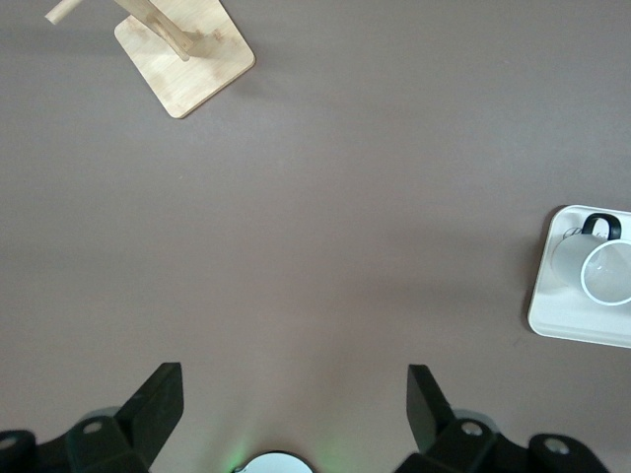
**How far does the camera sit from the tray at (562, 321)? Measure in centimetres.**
62.8 centimetres

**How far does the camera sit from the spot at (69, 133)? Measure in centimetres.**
61.2 centimetres

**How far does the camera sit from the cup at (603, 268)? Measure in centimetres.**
60.8 centimetres

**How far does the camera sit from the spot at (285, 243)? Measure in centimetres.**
63.1 centimetres

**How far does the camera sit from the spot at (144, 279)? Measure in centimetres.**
65.1 centimetres

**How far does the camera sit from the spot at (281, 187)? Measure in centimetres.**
61.5 centimetres

